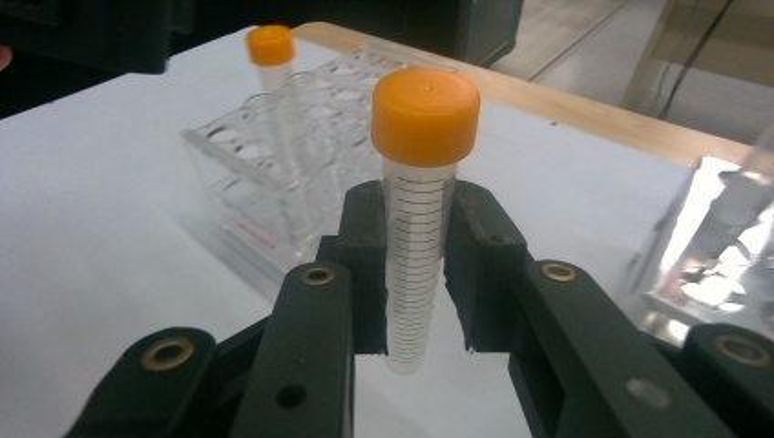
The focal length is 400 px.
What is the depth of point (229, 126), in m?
0.22
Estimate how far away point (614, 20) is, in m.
2.42
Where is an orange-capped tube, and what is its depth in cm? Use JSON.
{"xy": [269, 39], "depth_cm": 17.5}
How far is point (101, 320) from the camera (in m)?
0.21
